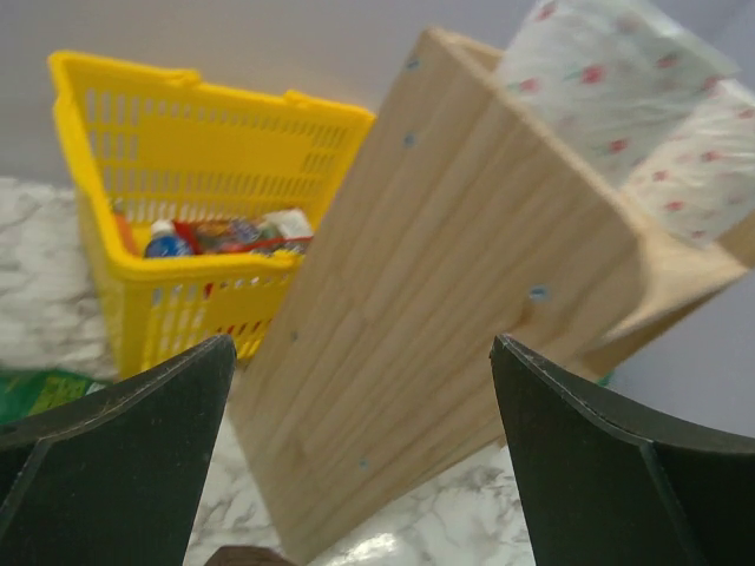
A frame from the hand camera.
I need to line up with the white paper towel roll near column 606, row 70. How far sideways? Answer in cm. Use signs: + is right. 11.8
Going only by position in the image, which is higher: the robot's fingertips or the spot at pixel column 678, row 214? the spot at pixel column 678, row 214
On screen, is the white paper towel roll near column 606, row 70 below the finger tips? no
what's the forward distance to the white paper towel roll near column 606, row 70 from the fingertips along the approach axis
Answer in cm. 14.6
